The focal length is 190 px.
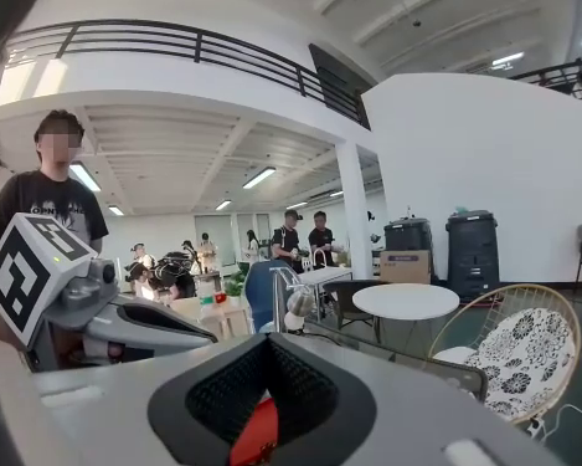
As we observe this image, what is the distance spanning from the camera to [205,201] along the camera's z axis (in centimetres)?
473.5

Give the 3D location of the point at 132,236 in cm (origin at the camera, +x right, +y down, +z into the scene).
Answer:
(-433.5, 5.4, 412.4)

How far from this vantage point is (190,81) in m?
1.339

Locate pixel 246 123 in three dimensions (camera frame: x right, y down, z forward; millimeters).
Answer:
(-518, -1336, 2077)

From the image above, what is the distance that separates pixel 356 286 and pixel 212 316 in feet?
3.201

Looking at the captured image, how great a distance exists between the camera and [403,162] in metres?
2.777

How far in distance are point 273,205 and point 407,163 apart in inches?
144.52

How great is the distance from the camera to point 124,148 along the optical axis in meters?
2.017

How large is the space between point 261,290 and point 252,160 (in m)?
2.630

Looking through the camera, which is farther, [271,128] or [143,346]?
[271,128]

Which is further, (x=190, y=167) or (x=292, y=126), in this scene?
(x=190, y=167)

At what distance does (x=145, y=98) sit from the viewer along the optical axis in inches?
46.47

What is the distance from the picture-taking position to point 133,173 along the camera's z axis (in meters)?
2.817

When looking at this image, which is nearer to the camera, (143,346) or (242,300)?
(143,346)

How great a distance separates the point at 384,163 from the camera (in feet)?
10.086

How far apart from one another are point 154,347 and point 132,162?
3754 millimetres

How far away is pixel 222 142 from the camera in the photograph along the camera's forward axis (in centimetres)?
264.1
